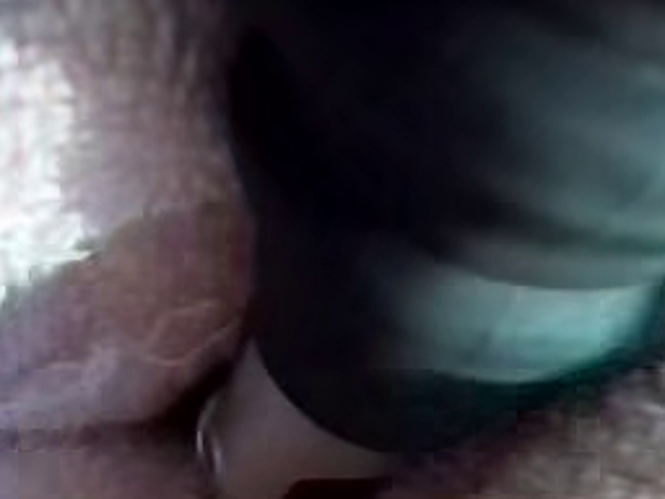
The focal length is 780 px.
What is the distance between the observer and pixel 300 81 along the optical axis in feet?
0.203

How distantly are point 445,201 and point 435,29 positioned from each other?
1.3cm

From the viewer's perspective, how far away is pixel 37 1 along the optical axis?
7.5 cm

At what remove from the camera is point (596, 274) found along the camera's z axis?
6.2cm

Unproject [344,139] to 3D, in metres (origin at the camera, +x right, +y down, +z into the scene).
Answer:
(0.001, -0.008, 0.060)

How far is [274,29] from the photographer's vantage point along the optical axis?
0.060 m

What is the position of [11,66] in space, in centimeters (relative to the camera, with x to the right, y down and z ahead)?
(-3.1, -1.7, 7.5)

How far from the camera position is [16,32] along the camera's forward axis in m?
0.075

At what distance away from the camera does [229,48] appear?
0.247ft

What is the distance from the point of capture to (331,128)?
0.061 m

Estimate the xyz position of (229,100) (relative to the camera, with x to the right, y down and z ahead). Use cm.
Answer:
(-1.0, -1.3, 7.3)

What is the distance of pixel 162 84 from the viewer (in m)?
0.076

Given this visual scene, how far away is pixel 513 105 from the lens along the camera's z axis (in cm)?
5.3
